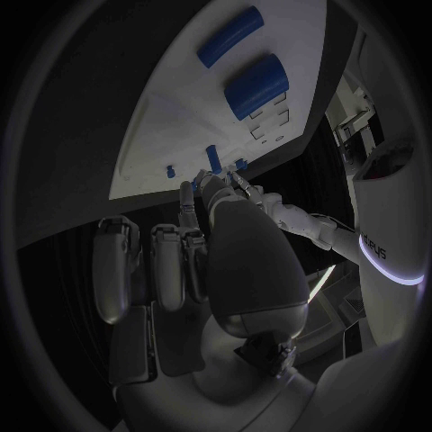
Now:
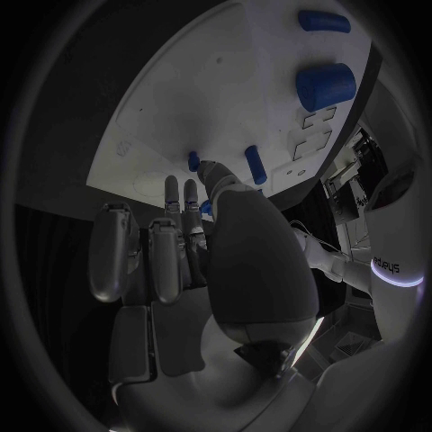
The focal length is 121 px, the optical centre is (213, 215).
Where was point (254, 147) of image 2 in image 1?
[212, 146]
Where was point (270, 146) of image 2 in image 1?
[231, 133]
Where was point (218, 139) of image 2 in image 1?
[181, 154]
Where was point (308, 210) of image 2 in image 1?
[316, 157]
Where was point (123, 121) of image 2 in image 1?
[124, 173]
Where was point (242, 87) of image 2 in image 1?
[181, 130]
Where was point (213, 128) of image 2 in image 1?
[175, 152]
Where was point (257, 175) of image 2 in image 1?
[215, 168]
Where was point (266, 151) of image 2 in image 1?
[230, 137]
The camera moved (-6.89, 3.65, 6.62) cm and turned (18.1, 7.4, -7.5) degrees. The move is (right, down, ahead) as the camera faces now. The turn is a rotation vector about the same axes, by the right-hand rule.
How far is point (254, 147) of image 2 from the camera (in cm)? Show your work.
Match in image 1: (212, 146)
Lens distortion: too large to triangulate
Depth ≈ 13.2 cm
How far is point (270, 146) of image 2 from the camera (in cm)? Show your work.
Match in image 1: (231, 133)
Lens distortion: too large to triangulate
Depth ≈ 15.6 cm
